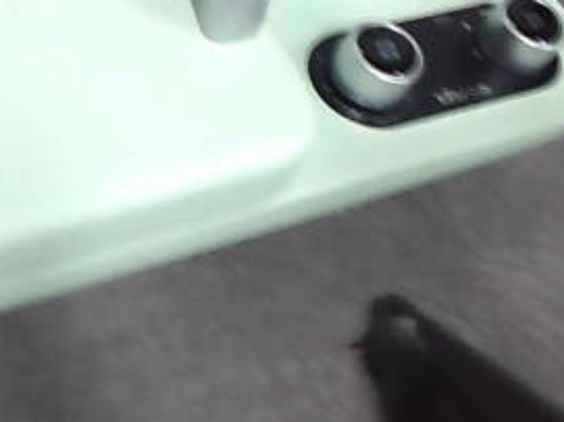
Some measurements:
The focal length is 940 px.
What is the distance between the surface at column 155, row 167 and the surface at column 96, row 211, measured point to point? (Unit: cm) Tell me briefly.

I get 2.5cm.

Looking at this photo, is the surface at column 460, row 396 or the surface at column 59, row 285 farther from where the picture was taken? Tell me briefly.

The surface at column 59, row 285, I'd say.

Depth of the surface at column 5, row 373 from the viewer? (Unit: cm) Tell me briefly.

Around 33.7cm.

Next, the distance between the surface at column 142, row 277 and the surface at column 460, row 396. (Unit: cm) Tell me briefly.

The distance is about 28.9cm.

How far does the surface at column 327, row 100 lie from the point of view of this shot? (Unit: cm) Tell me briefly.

Roughly 37.9cm.

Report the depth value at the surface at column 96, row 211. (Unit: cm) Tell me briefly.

28.5cm, roughly.

